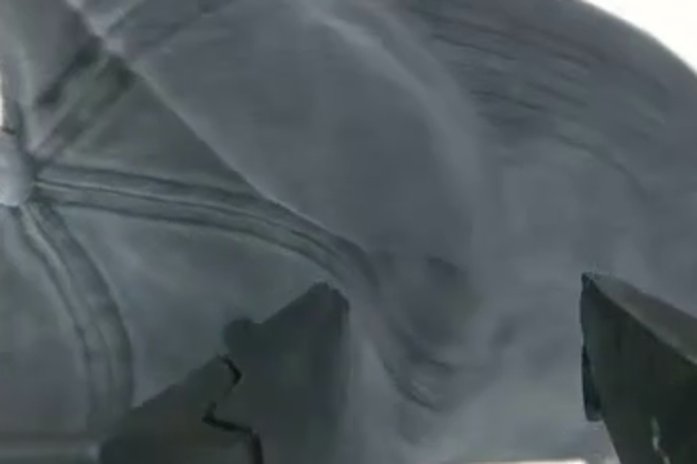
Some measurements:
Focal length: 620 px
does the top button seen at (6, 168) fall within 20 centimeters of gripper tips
Yep.
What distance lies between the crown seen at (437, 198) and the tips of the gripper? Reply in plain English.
From the end effector fingertips to the crown seen at (437, 198) it is 0.050 meters.
